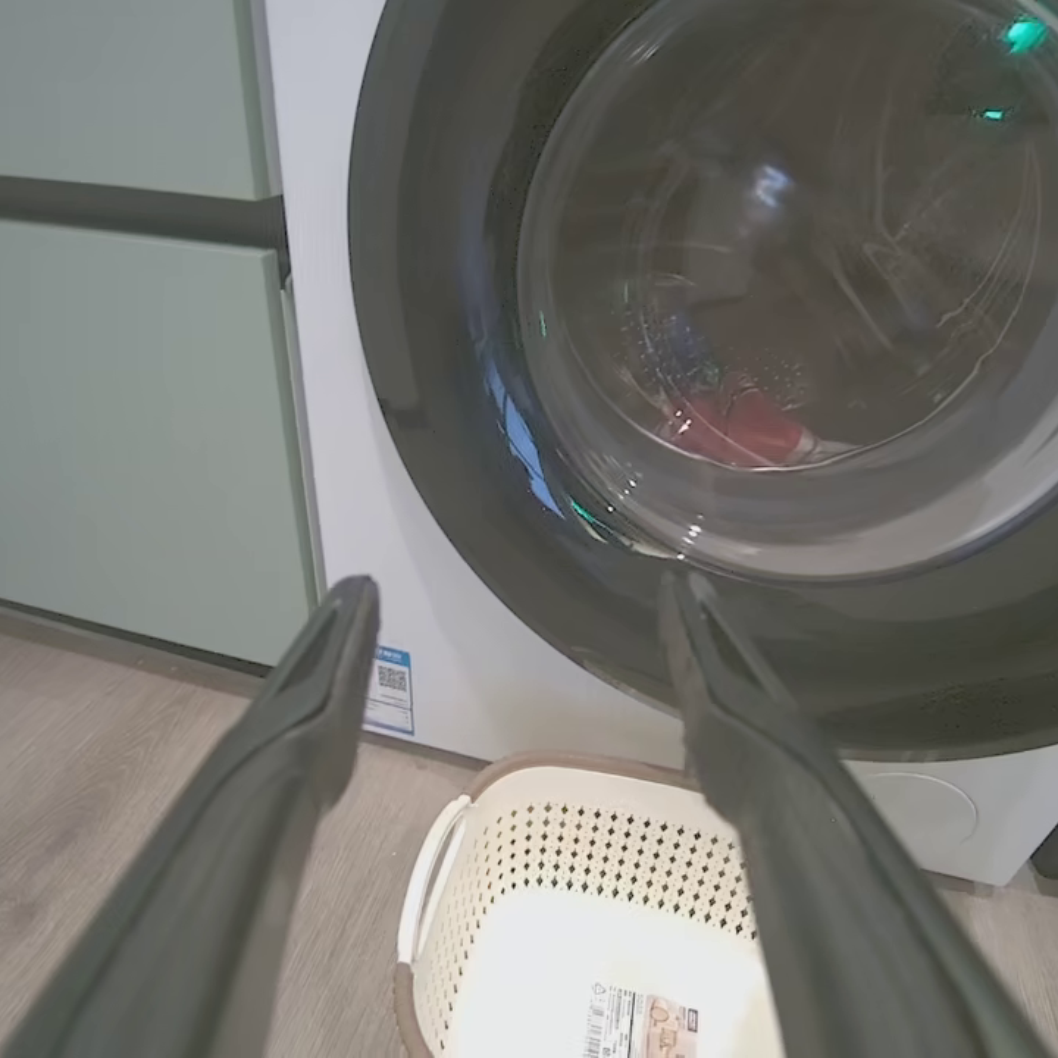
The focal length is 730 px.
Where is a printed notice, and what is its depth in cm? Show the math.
Pixel: (638, 1019)
Edge pixels: (587, 1021), (697, 1021)
Size in the image = 697 − 587 = 110 px
Real size ≈ 8.0 cm
Depth = focal length × real size / size in the image = 730 × 8.0 / 110 = 53.1 cm
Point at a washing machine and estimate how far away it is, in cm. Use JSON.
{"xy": [913, 310], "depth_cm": 39.5}
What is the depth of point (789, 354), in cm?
43.3
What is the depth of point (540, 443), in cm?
47.4
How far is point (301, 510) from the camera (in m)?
0.57
